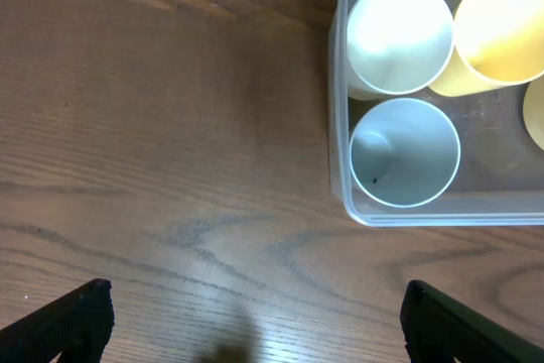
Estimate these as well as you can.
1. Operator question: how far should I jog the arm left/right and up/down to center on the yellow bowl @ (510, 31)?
Right by 19.3 centimetres and up by 6.6 centimetres.
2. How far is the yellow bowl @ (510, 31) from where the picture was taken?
Around 24.1 centimetres.
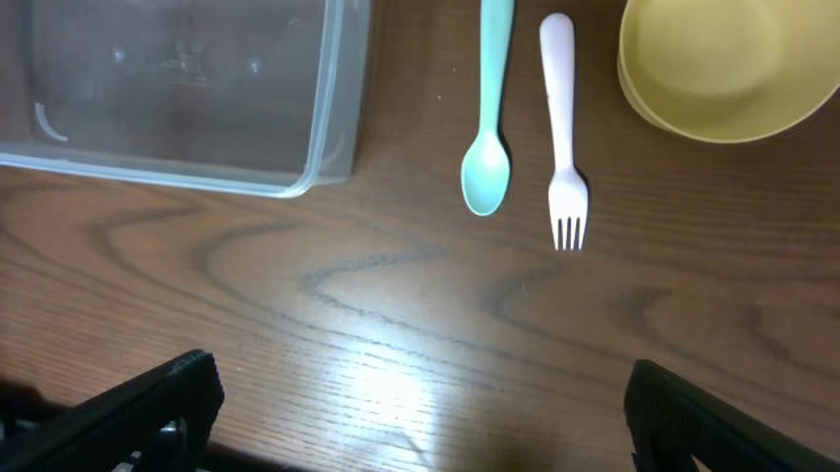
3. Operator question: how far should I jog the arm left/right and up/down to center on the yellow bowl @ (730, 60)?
Right by 20.0 centimetres and up by 6.0 centimetres.
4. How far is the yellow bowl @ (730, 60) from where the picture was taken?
Around 27.1 centimetres.
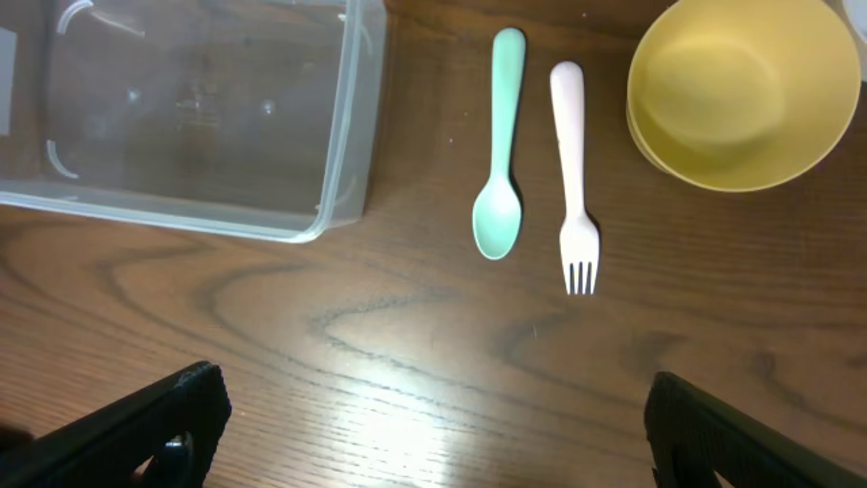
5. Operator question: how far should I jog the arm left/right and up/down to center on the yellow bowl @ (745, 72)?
Right by 20.5 centimetres and up by 5.4 centimetres.
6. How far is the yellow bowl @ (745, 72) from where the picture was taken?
Around 28.5 centimetres.
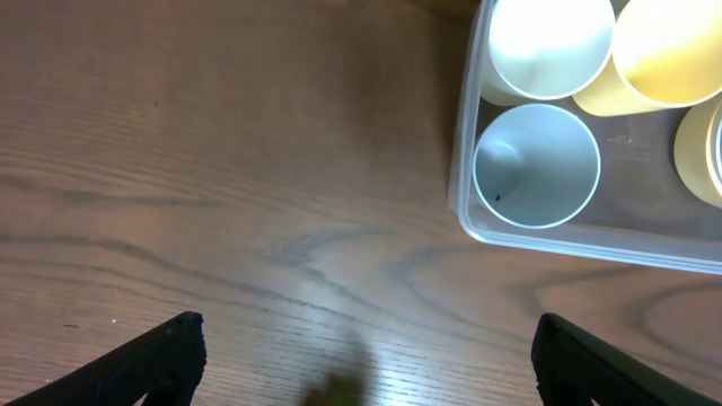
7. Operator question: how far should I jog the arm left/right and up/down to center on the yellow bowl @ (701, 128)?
Right by 25.1 centimetres and up by 0.4 centimetres.
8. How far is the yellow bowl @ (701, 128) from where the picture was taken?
Around 27.0 centimetres.
